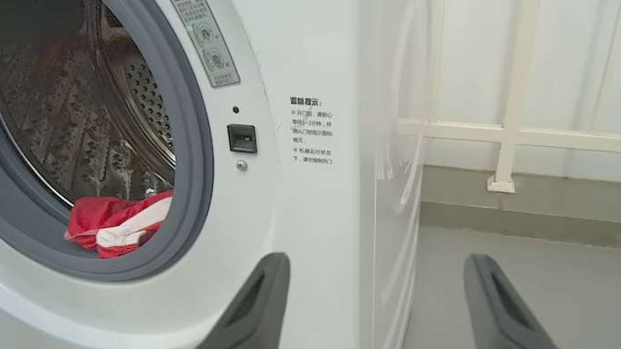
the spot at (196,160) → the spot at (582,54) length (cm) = 119.5
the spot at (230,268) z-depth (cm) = 42.4
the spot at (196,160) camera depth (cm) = 38.8
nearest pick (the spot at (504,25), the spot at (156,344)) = spot at (156,344)
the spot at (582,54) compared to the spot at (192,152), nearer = spot at (192,152)
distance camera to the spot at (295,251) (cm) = 36.8
